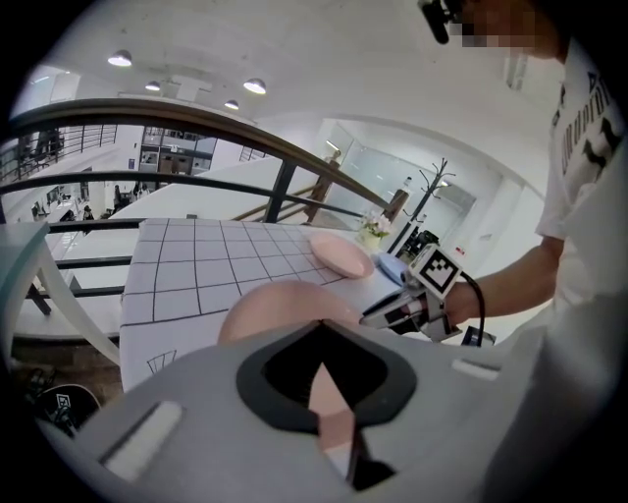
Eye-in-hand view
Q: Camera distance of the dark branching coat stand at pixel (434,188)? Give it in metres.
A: Around 1.208 m.
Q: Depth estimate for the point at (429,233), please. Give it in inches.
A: 174.2 in, roughly.
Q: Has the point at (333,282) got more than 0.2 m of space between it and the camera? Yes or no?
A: yes
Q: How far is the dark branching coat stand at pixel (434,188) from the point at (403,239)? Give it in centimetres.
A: Approximately 222.8 cm.
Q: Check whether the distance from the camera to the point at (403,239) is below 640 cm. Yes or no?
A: yes
